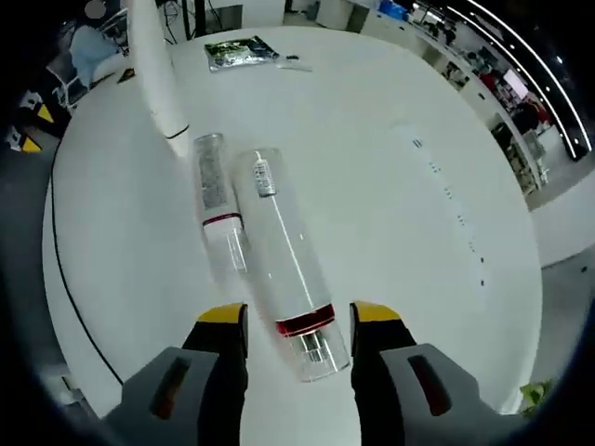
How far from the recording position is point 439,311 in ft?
0.510

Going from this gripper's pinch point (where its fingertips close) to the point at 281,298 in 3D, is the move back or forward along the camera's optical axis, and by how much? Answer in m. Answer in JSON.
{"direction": "back", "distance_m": 0.021}

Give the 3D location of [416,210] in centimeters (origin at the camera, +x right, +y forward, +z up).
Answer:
(12.8, 18.9, 1.0)

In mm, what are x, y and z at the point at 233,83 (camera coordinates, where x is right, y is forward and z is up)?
(-89, 212, 187)

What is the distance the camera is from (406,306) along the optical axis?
0.153 metres

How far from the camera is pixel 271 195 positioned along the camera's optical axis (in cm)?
12.3

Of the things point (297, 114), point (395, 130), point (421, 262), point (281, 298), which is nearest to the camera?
point (281, 298)

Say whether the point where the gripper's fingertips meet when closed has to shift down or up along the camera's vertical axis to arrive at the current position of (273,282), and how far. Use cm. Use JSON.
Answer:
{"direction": "up", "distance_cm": 1.8}

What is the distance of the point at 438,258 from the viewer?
175 mm

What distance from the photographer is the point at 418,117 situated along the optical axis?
0.850 ft

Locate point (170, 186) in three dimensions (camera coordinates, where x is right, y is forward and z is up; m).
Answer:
(-0.119, 0.153, 0.031)

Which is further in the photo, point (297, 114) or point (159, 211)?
point (297, 114)

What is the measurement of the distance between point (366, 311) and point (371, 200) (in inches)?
4.72

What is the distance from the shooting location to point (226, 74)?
0.218 m

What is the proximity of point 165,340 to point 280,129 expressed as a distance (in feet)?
0.752

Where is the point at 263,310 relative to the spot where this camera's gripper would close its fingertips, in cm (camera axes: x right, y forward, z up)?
(-3.8, 0.8, -1.4)

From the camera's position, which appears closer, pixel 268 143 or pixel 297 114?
pixel 268 143

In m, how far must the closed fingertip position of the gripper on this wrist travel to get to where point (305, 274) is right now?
0.026

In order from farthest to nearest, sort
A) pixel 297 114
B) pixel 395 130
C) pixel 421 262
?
pixel 395 130, pixel 297 114, pixel 421 262

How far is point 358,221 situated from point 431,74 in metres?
0.670

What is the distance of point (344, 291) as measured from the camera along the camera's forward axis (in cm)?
14.9

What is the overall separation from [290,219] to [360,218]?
78mm

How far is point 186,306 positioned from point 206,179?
9.9cm

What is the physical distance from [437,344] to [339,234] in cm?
17.3

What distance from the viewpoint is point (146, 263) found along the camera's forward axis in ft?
0.419

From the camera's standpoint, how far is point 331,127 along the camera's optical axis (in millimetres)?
206

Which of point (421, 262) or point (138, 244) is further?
point (421, 262)
